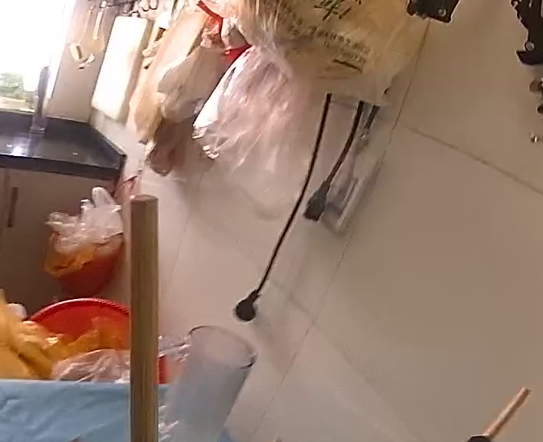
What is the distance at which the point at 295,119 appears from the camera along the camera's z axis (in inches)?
27.81

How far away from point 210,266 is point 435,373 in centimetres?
52.6

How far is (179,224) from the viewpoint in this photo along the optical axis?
105.0 centimetres

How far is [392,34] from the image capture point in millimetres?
535

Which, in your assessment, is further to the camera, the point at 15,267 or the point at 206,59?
the point at 15,267

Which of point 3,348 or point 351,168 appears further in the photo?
point 3,348

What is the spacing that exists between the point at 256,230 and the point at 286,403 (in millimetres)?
294

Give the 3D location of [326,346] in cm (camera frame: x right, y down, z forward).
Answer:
(8.0, 16.8, 63.8)

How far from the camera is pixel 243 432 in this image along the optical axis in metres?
0.738

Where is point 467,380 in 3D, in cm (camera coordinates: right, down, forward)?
(22.1, 15.3, 46.4)

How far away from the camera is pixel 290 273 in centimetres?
72.8

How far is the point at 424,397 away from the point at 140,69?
125.8 centimetres

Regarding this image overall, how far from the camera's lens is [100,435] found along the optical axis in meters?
0.480

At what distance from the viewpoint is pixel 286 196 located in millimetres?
712

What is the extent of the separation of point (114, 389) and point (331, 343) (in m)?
0.303

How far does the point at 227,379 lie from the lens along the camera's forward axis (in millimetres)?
482

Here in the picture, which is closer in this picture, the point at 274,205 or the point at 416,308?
the point at 416,308

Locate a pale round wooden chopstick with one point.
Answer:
[144,369]
